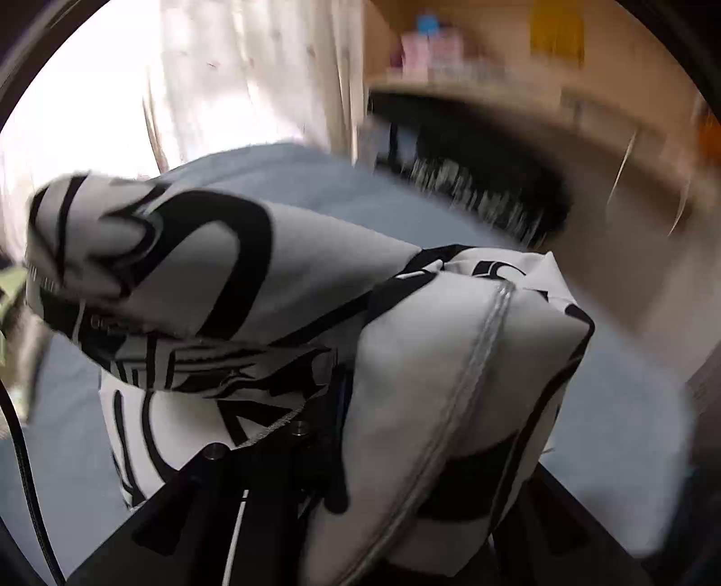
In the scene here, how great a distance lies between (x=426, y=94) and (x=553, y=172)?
483 millimetres

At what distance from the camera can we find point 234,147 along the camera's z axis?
882mm

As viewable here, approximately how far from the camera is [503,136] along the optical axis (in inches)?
23.87

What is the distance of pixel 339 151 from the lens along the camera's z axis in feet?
3.310

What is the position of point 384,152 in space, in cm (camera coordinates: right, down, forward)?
(9.5, -57.3, 93.0)

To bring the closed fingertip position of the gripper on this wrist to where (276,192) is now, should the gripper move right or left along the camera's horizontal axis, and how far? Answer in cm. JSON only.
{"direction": "left", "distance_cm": 19.3}

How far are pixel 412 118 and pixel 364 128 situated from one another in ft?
1.062

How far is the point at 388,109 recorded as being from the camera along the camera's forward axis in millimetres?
765

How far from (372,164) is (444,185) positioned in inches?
15.41

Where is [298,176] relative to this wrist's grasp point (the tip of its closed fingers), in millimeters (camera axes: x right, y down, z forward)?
(-158, -375, 536)

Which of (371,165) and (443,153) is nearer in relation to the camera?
(443,153)

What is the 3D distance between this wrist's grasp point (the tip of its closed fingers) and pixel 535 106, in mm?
705

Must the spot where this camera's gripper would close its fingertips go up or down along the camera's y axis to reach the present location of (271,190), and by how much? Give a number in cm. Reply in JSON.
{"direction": "up", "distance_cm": 30.7}

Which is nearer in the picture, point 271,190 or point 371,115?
point 271,190

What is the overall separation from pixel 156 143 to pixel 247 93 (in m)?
0.395

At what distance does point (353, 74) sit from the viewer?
32.44 inches

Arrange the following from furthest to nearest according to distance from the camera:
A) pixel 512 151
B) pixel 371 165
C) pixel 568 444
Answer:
pixel 371 165 > pixel 512 151 > pixel 568 444

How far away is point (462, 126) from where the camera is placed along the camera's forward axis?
643mm

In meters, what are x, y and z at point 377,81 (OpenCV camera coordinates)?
(0.068, -0.822, 0.775)

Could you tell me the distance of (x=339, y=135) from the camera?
0.966 metres

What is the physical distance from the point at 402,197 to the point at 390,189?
0.162ft

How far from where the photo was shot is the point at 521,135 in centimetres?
59.9

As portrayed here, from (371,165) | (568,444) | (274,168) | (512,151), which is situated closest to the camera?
(568,444)

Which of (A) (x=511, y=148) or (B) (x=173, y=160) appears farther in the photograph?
(B) (x=173, y=160)

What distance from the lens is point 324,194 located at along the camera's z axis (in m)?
0.587

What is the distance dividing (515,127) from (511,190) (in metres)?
0.239

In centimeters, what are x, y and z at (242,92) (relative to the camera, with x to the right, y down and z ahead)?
(-43.5, -79.2, 73.8)
